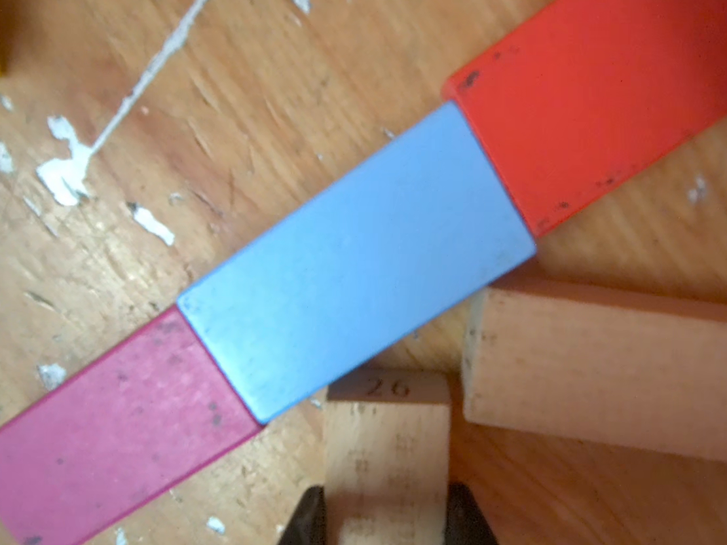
Ignoring left and right, is the magenta block at <103, 428> up or down from the red block at <657, 48> in the picture?
Answer:
down
Which direction, right or left, gets the magenta block at <103, 428> over to the blue block at <355, 258>?
Answer:
right
For the magenta block at <103, 428> to reach the location of the pale wood block at <388, 441>, what distances along the camera's left/right, up/down and forward/back are needed? In centimeters, please. Roughly is fine. Count right and up and forward as positive.
Answer:
[+6, +0, +0]
The red block at <657, 48> doesn't move. Which way, right or left, does the pale wood block at <388, 441> need to travel in the image to reach it?
Answer:
right
On screen, must the magenta block at <103, 428> move down or up to reach the blue block at <355, 258>?
Answer:
up
